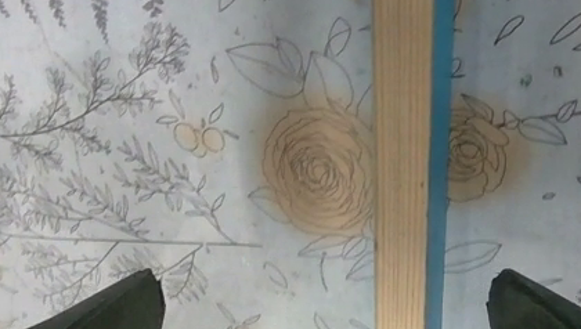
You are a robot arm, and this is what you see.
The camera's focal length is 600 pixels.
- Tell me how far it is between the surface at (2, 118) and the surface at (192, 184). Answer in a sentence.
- distance from the surface at (2, 118) to the surface at (192, 184) is roughly 8.7 cm
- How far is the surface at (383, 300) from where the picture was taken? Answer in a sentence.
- The range from the camera to the surface at (383, 300) is 18.0 cm.
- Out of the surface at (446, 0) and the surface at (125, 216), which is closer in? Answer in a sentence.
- Out of the surface at (446, 0) and the surface at (125, 216), closest to the camera is the surface at (446, 0).
